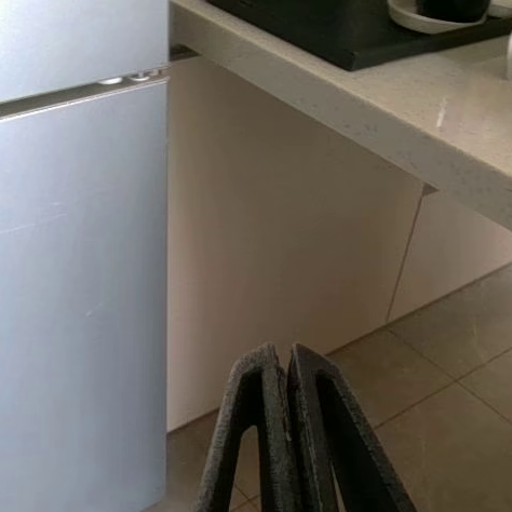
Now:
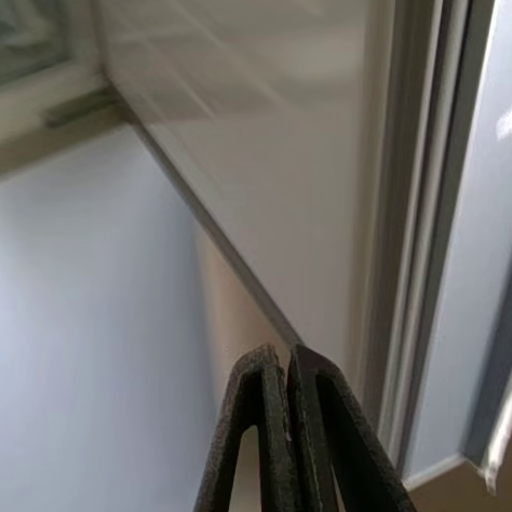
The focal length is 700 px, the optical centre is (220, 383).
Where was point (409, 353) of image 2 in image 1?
moved
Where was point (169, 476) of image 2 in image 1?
[103, 473]
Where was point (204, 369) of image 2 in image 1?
[153, 365]
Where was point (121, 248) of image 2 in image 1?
[82, 223]
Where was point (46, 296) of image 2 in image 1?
out of view
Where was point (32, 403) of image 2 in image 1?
out of view
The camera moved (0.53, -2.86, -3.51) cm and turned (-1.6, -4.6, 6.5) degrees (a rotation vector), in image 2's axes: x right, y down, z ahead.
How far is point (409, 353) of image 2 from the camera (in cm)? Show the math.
Match in image 1: it moved, so can't triangulate
Depth ≈ 34.6 cm
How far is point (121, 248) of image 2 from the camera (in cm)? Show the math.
Match in image 1: (82, 223)
Lens distortion: small
With the camera's turn undone = (82, 223) rotated by (1.6, 4.6, -6.5) degrees = (121, 218)
Disparity in y = 218 - 248 = -30 px
Pixels from centre = 218 - 383 = -165 px
Depth = (focal length · move down - pixels from centre · move ahead) / disparity = (700 · (-2.86) - (-165) · (-3.51)) / (-30) = (-2002 - 579.15) / (-30) = -2581.15 / (-30) = 86.0 cm
